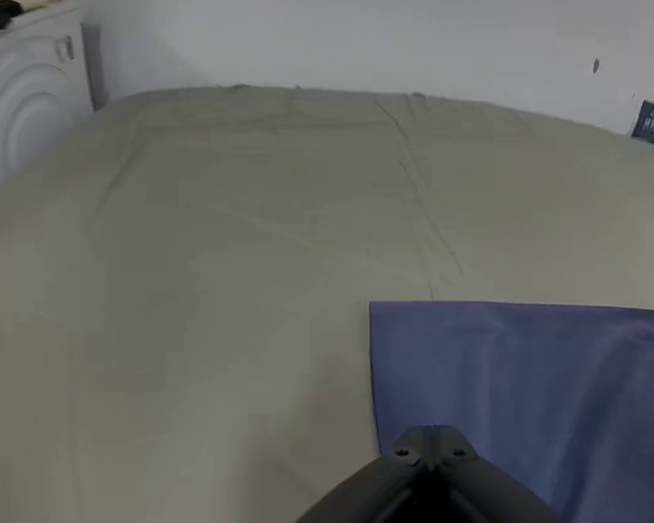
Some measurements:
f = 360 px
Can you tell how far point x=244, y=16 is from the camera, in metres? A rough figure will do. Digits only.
0.90
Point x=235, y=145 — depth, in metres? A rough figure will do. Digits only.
0.53
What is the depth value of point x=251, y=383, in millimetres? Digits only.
246
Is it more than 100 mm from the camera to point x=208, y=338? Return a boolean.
True
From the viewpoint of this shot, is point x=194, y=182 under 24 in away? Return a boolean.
True
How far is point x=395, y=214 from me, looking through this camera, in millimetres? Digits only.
395
